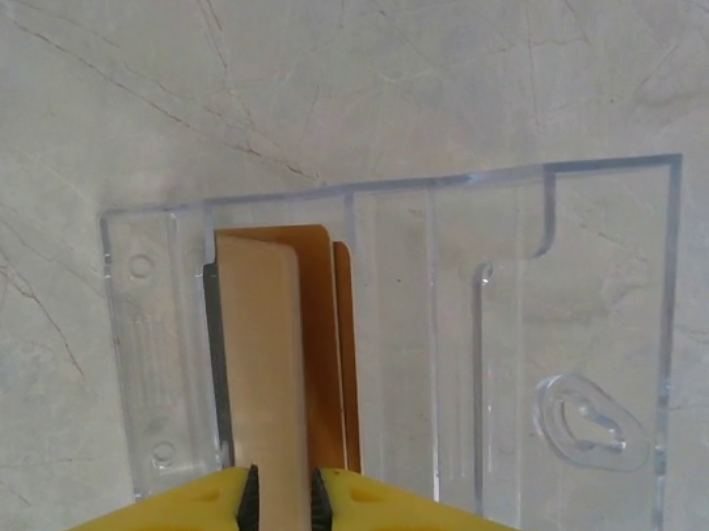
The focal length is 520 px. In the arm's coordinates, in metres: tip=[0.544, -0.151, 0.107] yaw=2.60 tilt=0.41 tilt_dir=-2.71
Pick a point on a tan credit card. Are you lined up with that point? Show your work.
Tan credit card: pixel (261, 365)
Where the gripper would land: (282, 486)
Offset right in the image ≈ -0.001 m
Offset up in the image ≈ 0.021 m
Image right, in the arm's axes = (cos(yaw), sin(yaw)) = (cos(2.60), sin(2.60)) = (-0.857, 0.516)
Image up, in the arm's axes = (-sin(yaw), cos(yaw)) = (-0.516, -0.857)
Move = offset right × image right + offset up × image up = -0.001 × (-0.857, 0.516) + 0.021 × (-0.516, -0.857) = (-0.010, -0.019) m
Goal = tip + move = (0.544, -0.151) + (-0.010, -0.019) = (0.534, -0.170) m
Length of the move = √((-0.010)² + (-0.019)²) = 0.021 m
Lined up (within 0.02 m)? 0.021 ≥ 0.02, so no
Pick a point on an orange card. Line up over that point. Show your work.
Orange card: pixel (328, 340)
Where the gripper would land: (282, 486)
Offset right in the image ≈ 0.009 m
Offset up in the image ≈ 0.028 m
Image right, in the arm's axes = (cos(yaw), sin(yaw)) = (cos(2.60), sin(2.60)) = (-0.857, 0.516)
Image up, in the arm's axes = (-sin(yaw), cos(yaw)) = (-0.516, -0.857)
Move = offset right × image right + offset up × image up = 0.009 × (-0.857, 0.516) + 0.028 × (-0.516, -0.857) = (-0.022, -0.019) m
Goal = tip + move = (0.544, -0.151) + (-0.022, -0.019) = (0.522, -0.170) m
Length of the move = √((-0.022)² + (-0.019)²) = 0.029 m
Lined up before moving (within 0.02 m)? 0.029 ≥ 0.02, so no
